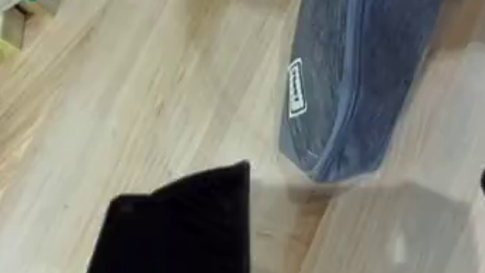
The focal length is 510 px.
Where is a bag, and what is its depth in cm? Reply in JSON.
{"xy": [370, 9], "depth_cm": 29.9}
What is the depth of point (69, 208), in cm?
38.7
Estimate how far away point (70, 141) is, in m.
0.397
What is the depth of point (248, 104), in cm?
39.0
